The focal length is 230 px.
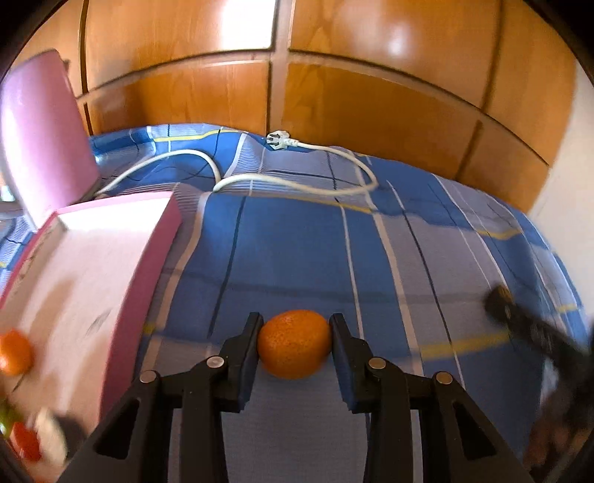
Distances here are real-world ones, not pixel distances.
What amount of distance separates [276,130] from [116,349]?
1.183 feet

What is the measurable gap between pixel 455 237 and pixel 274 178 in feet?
0.728

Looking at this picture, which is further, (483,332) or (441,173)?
(441,173)

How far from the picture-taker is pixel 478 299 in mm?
168

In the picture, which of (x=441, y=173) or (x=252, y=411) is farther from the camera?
(x=441, y=173)

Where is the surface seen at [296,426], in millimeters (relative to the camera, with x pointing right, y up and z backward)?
(1, -89, -97)

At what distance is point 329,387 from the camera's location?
0.376 feet

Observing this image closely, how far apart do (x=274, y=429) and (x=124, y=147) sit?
1.496ft

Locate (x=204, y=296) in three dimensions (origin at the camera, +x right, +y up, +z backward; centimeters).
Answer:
(-6.1, -2.6, -14.5)

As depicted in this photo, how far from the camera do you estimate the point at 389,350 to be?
13.4 cm

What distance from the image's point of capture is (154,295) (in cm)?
13.7

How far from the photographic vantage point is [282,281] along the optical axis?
0.531 ft

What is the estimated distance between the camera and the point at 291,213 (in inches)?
8.11

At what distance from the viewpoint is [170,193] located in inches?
6.41

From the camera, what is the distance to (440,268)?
19.0cm

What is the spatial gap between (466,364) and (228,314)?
0.594 ft

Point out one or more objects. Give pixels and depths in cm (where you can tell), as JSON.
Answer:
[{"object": "orange", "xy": [294, 344], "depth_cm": 9.2}, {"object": "pink box", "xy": [93, 297]}]
